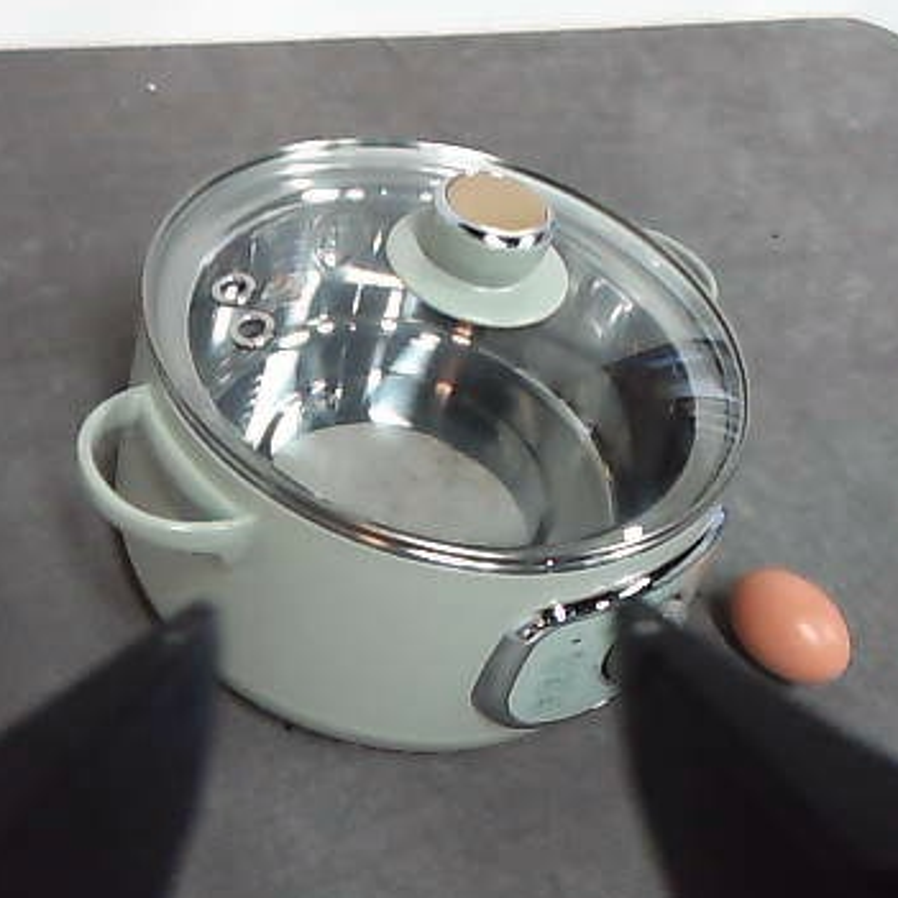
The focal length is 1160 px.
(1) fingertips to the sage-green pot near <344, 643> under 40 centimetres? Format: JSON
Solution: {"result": true}
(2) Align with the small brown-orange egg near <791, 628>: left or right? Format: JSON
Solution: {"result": "right"}
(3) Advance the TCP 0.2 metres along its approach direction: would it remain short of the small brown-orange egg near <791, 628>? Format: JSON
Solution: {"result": true}
